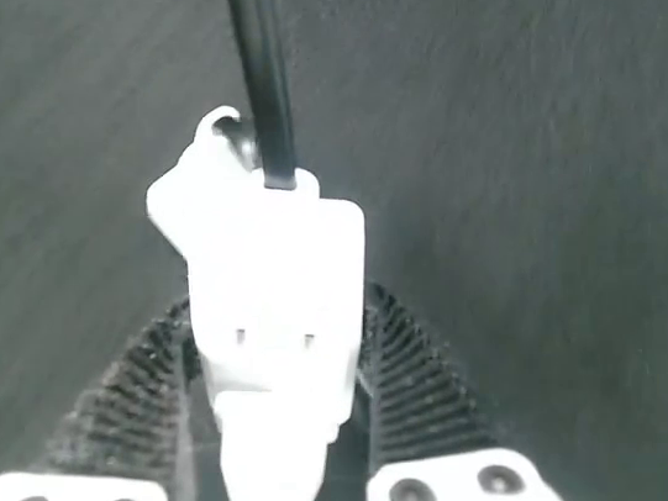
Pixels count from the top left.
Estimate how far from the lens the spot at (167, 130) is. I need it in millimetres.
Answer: 168 millimetres
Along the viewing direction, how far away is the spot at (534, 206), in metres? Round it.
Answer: 0.19 metres
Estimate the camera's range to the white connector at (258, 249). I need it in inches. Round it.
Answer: 4 inches
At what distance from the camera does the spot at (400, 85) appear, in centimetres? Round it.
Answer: 18 centimetres
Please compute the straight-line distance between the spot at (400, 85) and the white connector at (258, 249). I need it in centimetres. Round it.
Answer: 10 centimetres
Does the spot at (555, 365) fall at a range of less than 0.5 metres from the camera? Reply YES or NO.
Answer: YES
